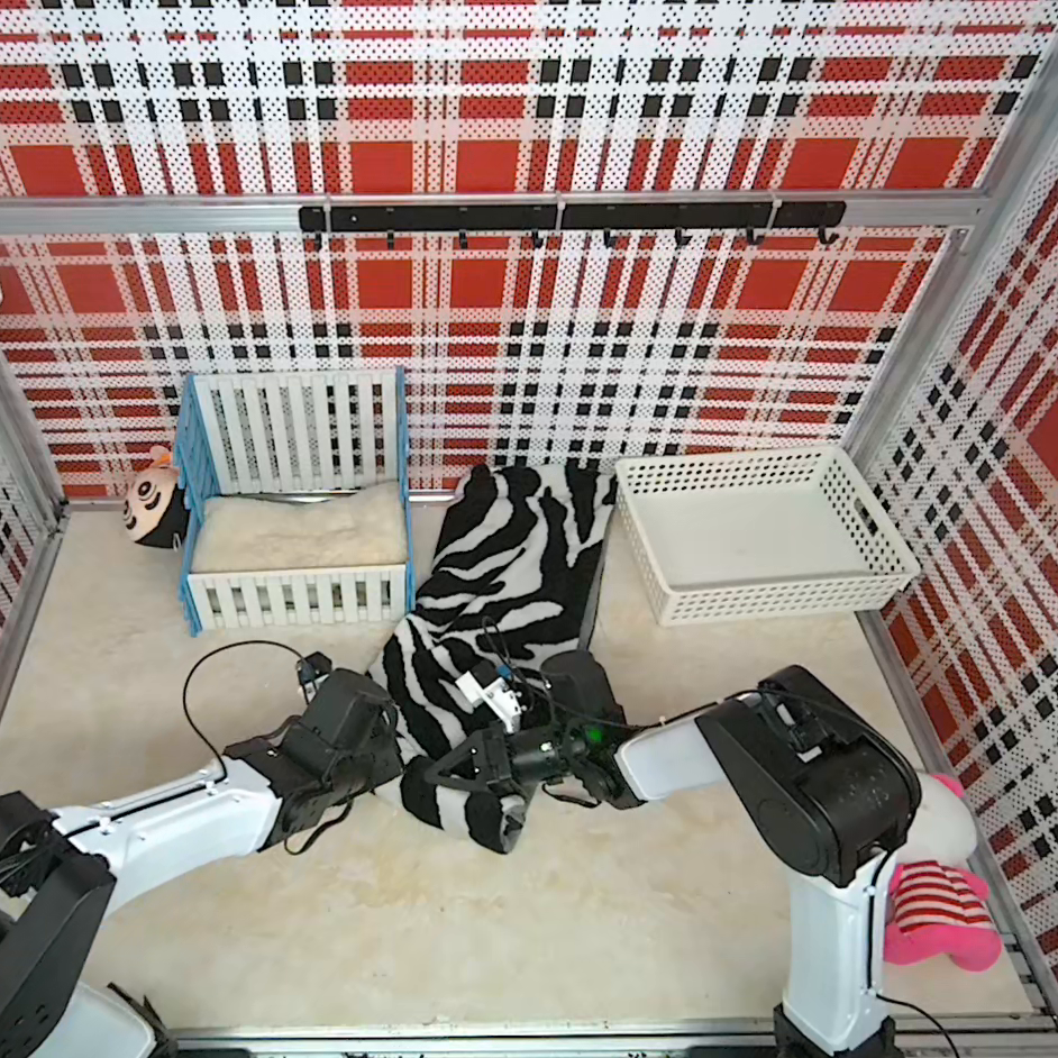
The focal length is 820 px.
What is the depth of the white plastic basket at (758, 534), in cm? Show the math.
Real size ≈ 36.4 cm
Endpoints: (626, 543), (891, 525)
Size in the image = sqrt((891 - 626)^2 + (543 - 525)^2) = 266 px
Distance from the camera = focal length * real size / size in the image = 820 * 36.4 / 266 = 112.2 cm
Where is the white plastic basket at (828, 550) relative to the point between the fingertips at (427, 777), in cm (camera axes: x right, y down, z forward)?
58.2, -26.0, 27.4
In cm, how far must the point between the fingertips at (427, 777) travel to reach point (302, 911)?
19.0
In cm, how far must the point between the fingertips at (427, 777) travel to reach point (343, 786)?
19.7
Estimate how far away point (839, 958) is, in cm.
59.0
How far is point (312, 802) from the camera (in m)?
0.653
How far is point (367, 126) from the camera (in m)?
0.861
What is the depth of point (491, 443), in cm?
123.6
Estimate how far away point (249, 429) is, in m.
1.162
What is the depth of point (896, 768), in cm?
54.9
